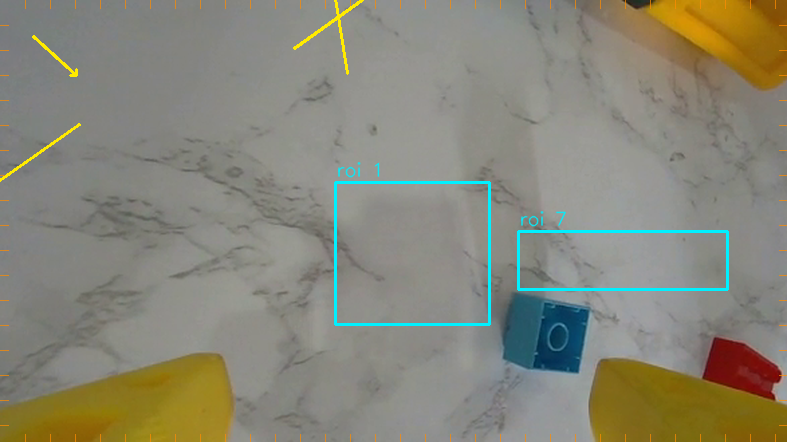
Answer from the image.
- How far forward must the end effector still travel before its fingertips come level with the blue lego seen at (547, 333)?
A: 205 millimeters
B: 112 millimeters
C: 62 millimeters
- B
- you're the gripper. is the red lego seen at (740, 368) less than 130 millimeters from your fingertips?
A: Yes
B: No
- B
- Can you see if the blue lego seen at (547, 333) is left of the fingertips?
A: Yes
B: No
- B
